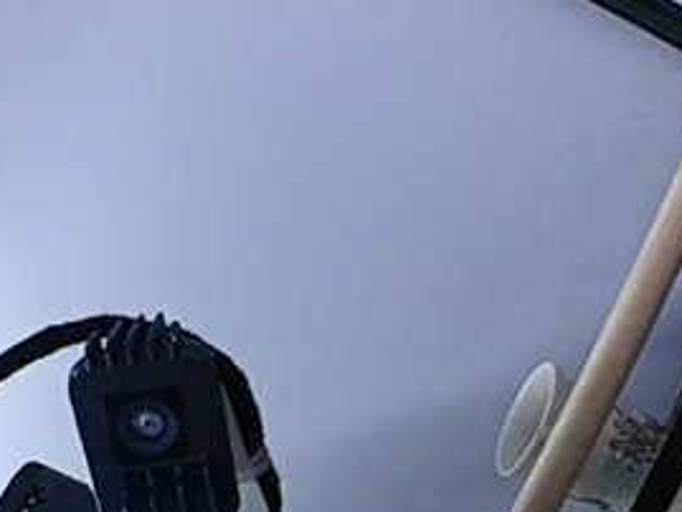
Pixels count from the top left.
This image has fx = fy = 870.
Question: camera to the spot at pixel (44, 89) distance pls
(in centimetres)
Answer: 74.8

Question: Need depth of the spot at pixel (3, 122) from the camera. (in centimetres)
Answer: 74.8

Question: What distance is there between the spot at pixel (19, 406) and the spot at pixel (44, 89)? (in centimetres)
Answer: 28.8

Question: In this picture, how far from the camera is the spot at pixel (209, 323)? (in centimetres)
Answer: 75.2

Question: Say the depth of the spot at pixel (19, 406). (in centimetres)
Answer: 75.1

Question: What depth does the camera see the spot at pixel (330, 62) at? (in centimetres)
Answer: 75.0

Question: the depth at the spot at pixel (295, 259)? (in centimetres)
Answer: 75.2

Question: Is the spot at pixel (335, 313) less than 50 centimeters away from where the picture was taken?
Answer: Nope

